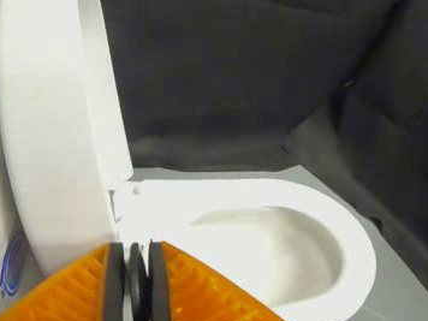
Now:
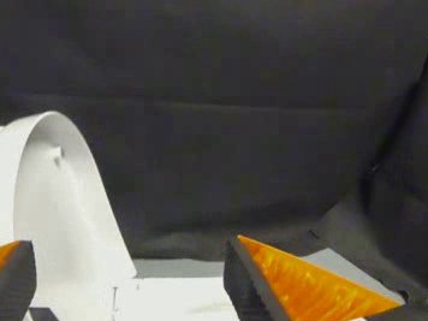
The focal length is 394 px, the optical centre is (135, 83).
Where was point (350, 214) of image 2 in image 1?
[321, 131]
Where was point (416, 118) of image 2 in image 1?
[393, 39]
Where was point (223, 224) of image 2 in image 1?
[193, 130]
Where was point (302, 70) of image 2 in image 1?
out of view
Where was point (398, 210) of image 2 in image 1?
[368, 130]
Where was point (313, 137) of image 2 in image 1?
[293, 43]
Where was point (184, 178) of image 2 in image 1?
[161, 76]
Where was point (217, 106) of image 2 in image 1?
out of view
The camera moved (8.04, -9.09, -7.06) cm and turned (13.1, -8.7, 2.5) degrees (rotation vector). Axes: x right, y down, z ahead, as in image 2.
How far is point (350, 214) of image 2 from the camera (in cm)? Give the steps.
Same point in image 1: (321, 131)
Lens distortion: too large to triangulate
Estimated depth ≈ 110.4 cm
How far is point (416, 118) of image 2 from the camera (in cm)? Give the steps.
Same point in image 1: (393, 39)
Lens distortion: too large to triangulate
Estimated depth ≈ 94.5 cm
